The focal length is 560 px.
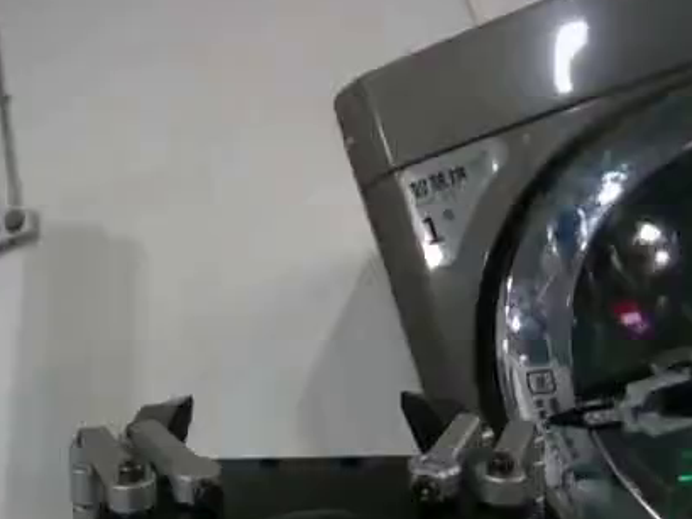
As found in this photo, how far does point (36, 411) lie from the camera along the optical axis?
1.492 m

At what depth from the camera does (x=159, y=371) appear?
4.852ft

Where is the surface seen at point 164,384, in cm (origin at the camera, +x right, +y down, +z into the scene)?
(-49.6, 34.2, 146.9)

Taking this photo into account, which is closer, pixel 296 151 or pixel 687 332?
pixel 687 332

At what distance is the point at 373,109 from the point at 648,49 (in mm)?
301

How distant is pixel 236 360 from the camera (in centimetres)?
146.4

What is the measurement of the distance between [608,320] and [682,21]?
33.8cm

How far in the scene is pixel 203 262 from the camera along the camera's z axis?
1.528 metres

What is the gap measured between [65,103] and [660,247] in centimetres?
167.8

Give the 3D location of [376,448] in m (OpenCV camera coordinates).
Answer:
(0.071, 0.465, 1.372)

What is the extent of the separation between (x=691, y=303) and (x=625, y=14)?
0.325 meters

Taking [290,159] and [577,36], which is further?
[290,159]

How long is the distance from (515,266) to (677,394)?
0.188 metres

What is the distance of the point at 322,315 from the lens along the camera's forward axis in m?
1.465

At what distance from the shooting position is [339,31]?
1.630 m

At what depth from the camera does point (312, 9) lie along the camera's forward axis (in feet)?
5.432

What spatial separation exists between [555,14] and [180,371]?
1.203 meters

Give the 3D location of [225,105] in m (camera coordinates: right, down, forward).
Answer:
(-0.355, -0.450, 1.619)

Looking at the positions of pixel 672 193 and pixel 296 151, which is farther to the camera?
pixel 296 151

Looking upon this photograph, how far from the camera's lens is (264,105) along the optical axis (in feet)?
5.269

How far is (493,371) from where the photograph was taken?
0.592m
